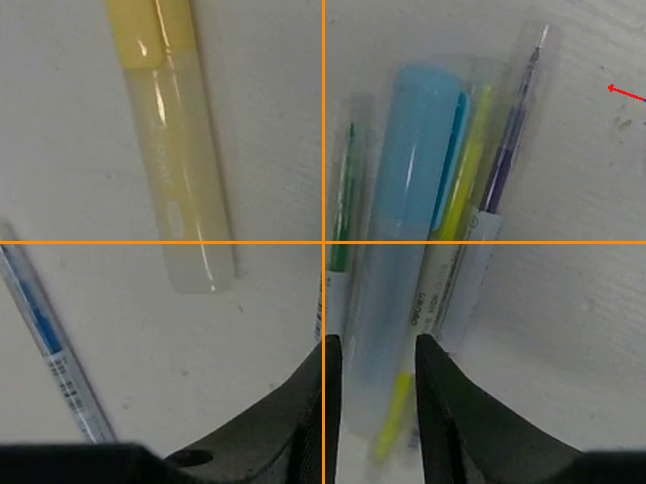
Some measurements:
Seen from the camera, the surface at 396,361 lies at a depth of 187 mm.
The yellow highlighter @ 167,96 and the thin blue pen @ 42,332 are 118 mm apart.
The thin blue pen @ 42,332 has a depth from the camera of 238 mm.
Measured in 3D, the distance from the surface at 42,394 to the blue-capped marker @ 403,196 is 188 mm.
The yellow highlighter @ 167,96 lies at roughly 179 mm from the camera.
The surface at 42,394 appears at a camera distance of 257 mm.
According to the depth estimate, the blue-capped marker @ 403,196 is 160 mm from the camera.
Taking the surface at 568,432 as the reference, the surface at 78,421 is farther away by 62 mm.
